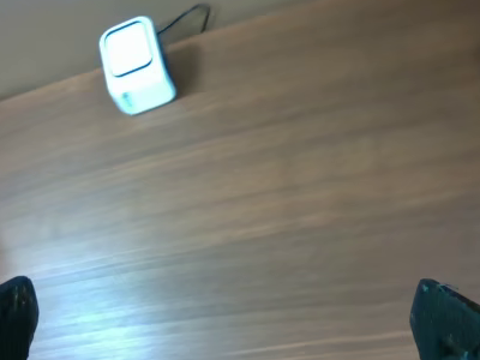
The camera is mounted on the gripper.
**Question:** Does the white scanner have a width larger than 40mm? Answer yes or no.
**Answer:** yes

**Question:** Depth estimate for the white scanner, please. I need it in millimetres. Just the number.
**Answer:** 572

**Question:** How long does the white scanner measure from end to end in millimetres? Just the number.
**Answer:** 139

